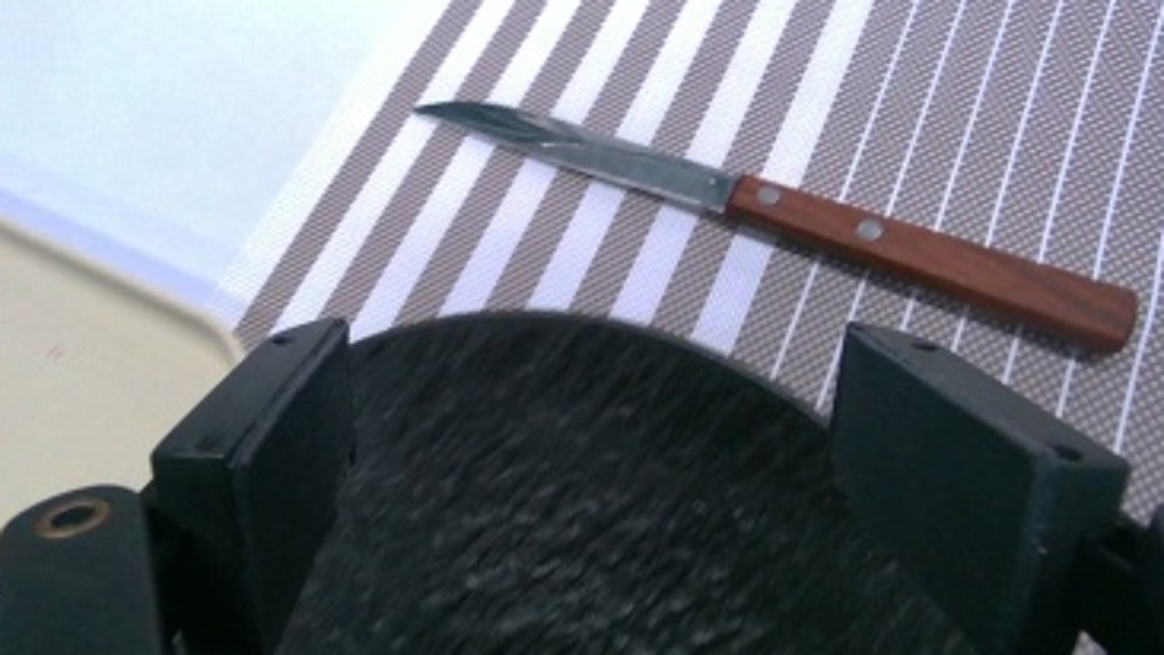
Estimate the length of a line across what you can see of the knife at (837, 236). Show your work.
Real size ≈ 20.6 cm
Edge pixels: (418, 109), (1133, 326)
Size in pixels = √((1133 − 418)² + (326 − 109)²) = 747 px
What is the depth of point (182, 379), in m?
0.202
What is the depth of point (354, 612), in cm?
16.0
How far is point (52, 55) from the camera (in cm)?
26.9
